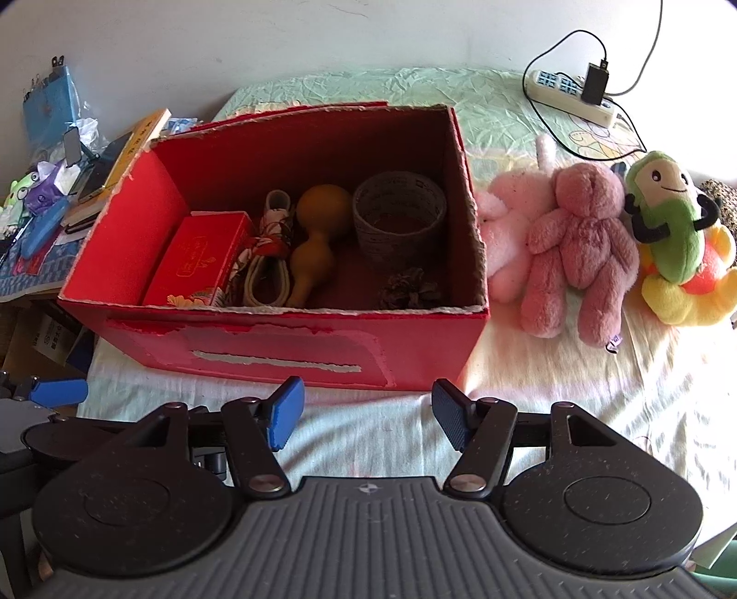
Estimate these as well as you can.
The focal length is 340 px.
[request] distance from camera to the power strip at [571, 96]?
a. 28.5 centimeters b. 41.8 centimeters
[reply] b.
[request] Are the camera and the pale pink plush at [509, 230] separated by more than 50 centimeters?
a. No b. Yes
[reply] a.
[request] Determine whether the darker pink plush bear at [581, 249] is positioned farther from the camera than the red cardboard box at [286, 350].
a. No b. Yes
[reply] b.
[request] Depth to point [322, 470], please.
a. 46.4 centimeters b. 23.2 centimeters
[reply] b.
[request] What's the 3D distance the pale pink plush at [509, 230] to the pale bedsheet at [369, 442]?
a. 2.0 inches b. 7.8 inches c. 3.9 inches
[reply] b.
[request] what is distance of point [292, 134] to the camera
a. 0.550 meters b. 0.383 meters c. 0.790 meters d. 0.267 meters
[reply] d.
